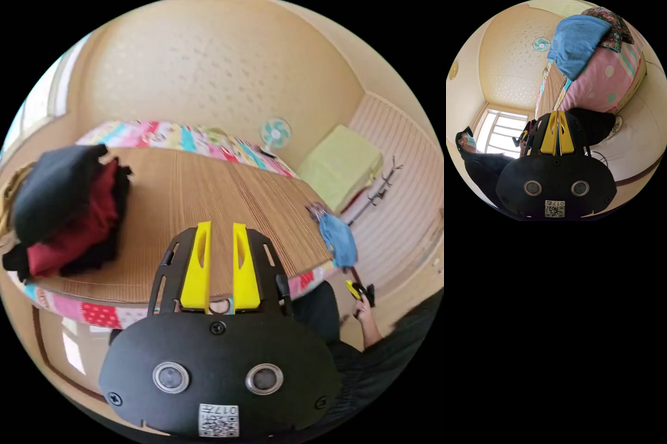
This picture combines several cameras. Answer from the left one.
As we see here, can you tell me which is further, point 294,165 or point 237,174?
point 294,165

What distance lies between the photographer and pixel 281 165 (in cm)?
126.3

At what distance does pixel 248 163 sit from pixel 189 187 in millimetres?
655

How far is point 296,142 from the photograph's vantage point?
4.793 feet

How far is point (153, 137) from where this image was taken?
773mm

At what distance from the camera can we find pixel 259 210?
23.35 inches

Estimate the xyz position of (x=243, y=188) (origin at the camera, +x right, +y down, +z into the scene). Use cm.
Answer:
(10.6, -20.3, 66.8)

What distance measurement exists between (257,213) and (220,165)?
1.343 feet

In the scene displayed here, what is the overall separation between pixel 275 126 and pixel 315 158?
1.030m

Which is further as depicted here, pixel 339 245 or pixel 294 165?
pixel 294 165

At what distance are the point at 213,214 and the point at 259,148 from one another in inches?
54.62

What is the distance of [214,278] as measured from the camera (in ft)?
1.084

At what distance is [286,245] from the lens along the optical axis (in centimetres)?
50.7

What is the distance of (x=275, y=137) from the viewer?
1180 mm

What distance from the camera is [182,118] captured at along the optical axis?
1.077 metres

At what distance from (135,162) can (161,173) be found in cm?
18.7

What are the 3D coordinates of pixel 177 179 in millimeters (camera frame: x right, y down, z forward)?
(-202, -214, 544)

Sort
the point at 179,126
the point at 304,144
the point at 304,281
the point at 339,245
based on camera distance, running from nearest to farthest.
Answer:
the point at 304,281 → the point at 339,245 → the point at 179,126 → the point at 304,144

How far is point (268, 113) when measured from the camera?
1143 millimetres

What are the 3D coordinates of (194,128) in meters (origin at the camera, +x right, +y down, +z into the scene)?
(-0.310, -1.040, 1.132)

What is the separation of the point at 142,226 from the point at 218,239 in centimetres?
24.3

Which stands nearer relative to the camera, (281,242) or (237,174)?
(281,242)

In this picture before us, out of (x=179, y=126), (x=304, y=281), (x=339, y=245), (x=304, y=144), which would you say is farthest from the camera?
(x=304, y=144)
